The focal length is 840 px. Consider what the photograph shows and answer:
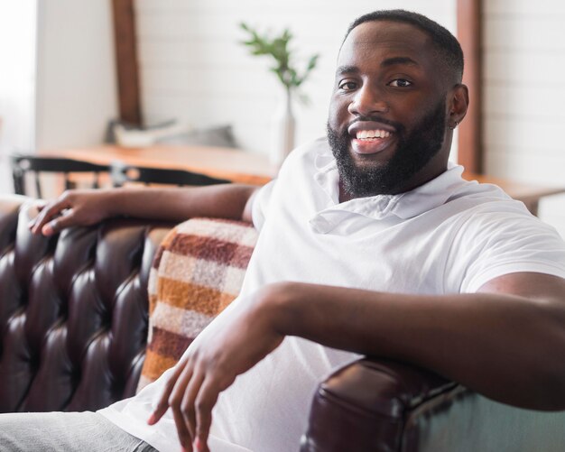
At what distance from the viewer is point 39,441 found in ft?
4.76

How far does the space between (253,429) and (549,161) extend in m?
2.45

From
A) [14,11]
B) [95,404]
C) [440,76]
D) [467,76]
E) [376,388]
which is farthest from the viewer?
[14,11]

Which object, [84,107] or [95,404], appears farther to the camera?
[84,107]

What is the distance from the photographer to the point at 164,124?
474 centimetres

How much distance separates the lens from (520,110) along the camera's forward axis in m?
3.46

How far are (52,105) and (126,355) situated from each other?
305cm

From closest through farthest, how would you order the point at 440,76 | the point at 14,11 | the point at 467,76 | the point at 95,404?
the point at 440,76
the point at 95,404
the point at 467,76
the point at 14,11

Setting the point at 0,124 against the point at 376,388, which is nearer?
the point at 376,388

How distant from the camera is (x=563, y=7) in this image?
3.26 meters

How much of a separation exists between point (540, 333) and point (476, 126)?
8.56ft

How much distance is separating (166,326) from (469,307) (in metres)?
0.84

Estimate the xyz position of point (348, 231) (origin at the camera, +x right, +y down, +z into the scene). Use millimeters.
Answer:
(113, 9, 1431)

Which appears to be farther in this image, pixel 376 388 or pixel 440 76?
pixel 440 76

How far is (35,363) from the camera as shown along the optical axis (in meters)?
2.00

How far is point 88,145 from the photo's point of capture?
478 cm

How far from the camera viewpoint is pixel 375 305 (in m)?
1.08

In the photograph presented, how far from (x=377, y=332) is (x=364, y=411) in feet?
0.36

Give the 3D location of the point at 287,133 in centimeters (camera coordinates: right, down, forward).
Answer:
(2, -39, 358)

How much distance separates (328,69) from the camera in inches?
159

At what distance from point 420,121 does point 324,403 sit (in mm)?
587

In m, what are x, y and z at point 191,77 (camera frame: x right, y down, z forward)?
(-0.51, -0.83, 4.70)

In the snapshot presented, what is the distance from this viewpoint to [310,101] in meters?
4.10
